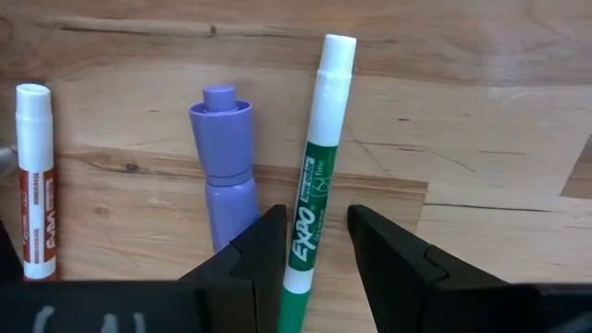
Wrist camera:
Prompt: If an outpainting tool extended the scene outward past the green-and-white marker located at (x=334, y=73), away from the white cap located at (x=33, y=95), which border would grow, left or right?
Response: Right.

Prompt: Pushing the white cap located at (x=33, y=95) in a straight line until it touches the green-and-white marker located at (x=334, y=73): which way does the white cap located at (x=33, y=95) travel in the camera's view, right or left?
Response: Right.

